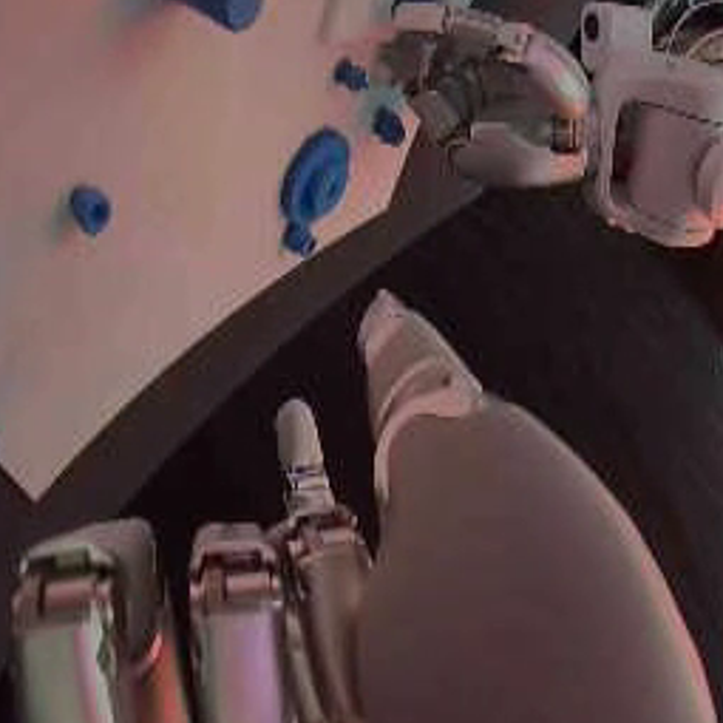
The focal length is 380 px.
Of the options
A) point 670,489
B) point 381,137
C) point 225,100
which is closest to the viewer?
point 225,100

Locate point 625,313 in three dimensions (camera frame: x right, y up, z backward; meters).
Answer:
(1.093, 0.222, -1.387)

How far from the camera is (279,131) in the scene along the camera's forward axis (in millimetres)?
225

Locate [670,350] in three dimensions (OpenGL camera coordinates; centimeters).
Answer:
(138.1, 12.6, -139.1)

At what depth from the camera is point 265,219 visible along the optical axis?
269 mm

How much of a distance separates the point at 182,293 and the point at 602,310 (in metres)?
1.533

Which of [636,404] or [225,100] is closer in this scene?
[225,100]

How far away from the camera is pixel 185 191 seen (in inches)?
7.50

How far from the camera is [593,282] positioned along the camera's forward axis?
4.656 feet

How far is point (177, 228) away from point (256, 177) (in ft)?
0.191

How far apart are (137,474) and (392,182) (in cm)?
33.8

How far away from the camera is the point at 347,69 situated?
229mm

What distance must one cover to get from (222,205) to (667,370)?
1.745 metres

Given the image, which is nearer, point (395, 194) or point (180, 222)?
point (180, 222)

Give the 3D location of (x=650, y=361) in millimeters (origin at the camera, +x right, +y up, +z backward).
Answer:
(1166, 66, -1290)

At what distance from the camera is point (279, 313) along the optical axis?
38.5 cm

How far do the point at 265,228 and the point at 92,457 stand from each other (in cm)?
17.9

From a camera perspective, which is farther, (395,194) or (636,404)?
(636,404)

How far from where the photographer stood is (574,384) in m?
1.085

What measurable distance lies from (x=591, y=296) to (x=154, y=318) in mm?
1542

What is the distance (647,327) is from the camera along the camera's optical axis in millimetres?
1406

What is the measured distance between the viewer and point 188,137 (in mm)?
171

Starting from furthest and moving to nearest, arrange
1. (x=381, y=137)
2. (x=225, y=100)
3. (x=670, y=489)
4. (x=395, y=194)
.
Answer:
(x=670, y=489) → (x=395, y=194) → (x=381, y=137) → (x=225, y=100)
